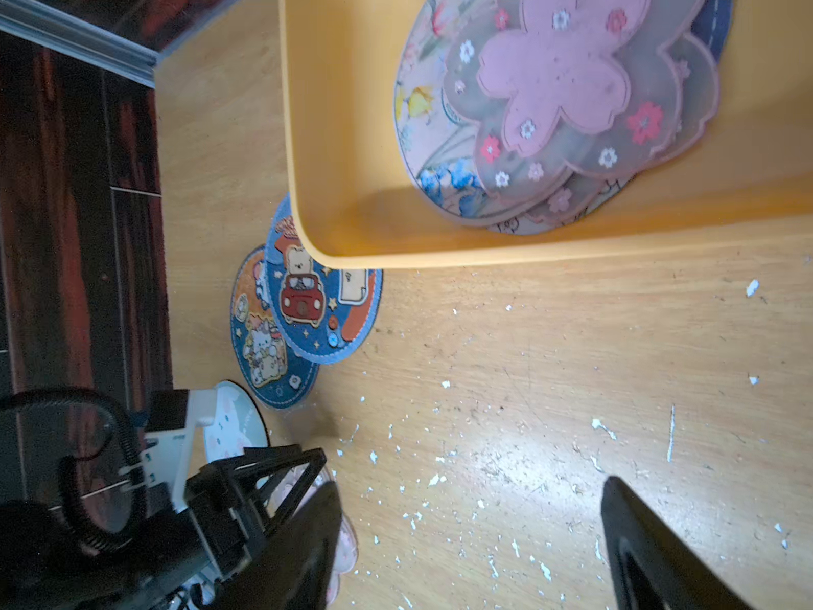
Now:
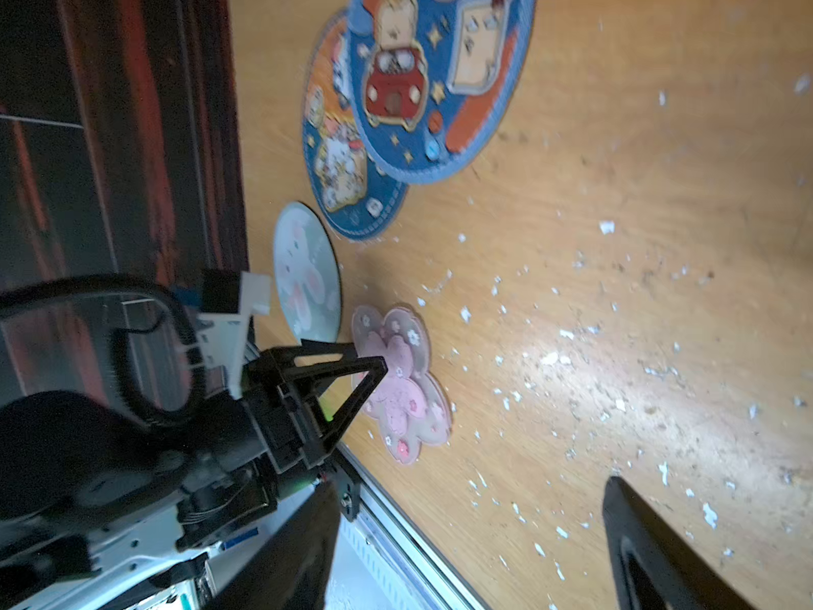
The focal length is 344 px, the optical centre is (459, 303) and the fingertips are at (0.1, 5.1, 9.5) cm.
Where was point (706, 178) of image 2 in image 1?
[485, 353]
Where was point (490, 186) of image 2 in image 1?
[375, 362]
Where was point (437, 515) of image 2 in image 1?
out of view
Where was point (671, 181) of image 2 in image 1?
[470, 355]
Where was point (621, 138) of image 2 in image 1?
[441, 332]
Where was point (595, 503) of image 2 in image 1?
[485, 590]
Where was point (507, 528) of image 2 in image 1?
out of view
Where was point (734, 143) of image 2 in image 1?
[491, 335]
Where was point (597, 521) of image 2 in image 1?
[490, 605]
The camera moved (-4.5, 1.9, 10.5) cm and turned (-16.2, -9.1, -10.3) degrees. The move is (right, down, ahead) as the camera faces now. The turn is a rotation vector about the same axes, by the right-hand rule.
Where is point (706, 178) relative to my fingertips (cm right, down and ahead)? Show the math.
In image 1: (485, 353)
Lens distortion: small
Without the rotation = (485, 353) rotated by (16.2, 9.1, 10.3) degrees = (540, 264)
Disparity in x = 540 − 706 = -166 px
Pixels from centre = 540 − 459 = 81 px
Depth = (focal length × move right − pixels from centre × move ahead) / disparity = (344 × (-4.5) − 81 × 10.5) / (-166) = (-1548 − 850.5) / (-166) = -2398.5 / (-166) = 14.4 cm
Right of the camera ≈ 10.3 cm
Down from the camera ≈ -4.9 cm
From the fingertips = (right, down, depth) − fingertips = (10.3, -4.9, 14.4) − (0.1, 5.1, 9.5) = (10.2, -10.0, 4.9) cm
Between the fingers? no
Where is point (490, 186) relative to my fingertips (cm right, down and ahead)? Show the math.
In image 1: (375, 362)
Lens distortion: small, but non-square pixels can throw off triangulation
Depth ≈ 21.9 cm
Right of the camera ≈ 2.0 cm
Down from the camera ≈ -6.9 cm
From the fingertips = (right, down, depth) − fingertips = (2.0, -6.9, 21.9) − (0.1, 5.1, 9.5) = (1.9, -12.0, 12.4) cm
Between the fingers? no
